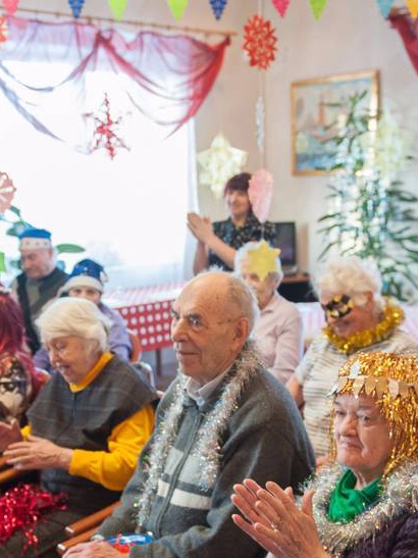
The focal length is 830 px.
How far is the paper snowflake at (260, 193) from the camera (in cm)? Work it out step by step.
Edge pixels: (262, 169), (260, 222)
Actual size ≈ 30.7 cm
Size in the image = √((262 - 260)² + (222 - 169)²) = 53 px
Depth = focal length × actual size / size in the image = 830 × 30.7 / 53 = 480.8 cm
